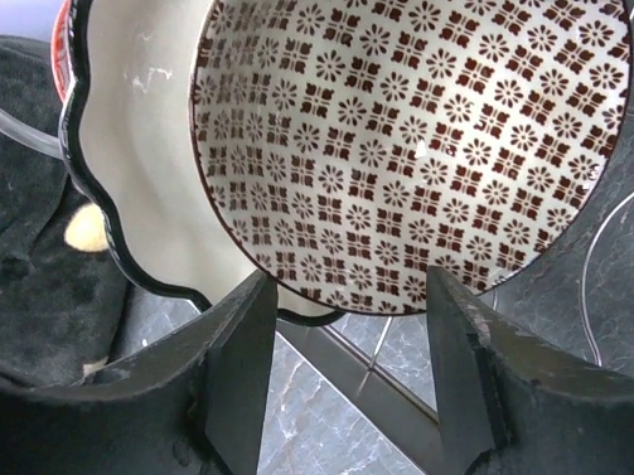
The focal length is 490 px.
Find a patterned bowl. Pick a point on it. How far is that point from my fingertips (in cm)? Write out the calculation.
Where the fingertips would meet: pixel (351, 283), depth ≈ 14.9 cm
Patterned bowl: pixel (400, 116), depth ≈ 17.2 cm
Forward = object depth − fingertip depth = 17.2 − 14.9 = 2.3 cm
Right of the fingertips ≈ 1.7 cm
Down from the fingertips ≈ -5.5 cm
Straight-line distance = √(forward² + right² + down²) = √(2.3² + 1.7² + (-5.5)²) = 6.2 cm
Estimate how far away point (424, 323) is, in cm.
23.7
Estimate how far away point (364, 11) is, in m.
0.148
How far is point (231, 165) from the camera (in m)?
0.131
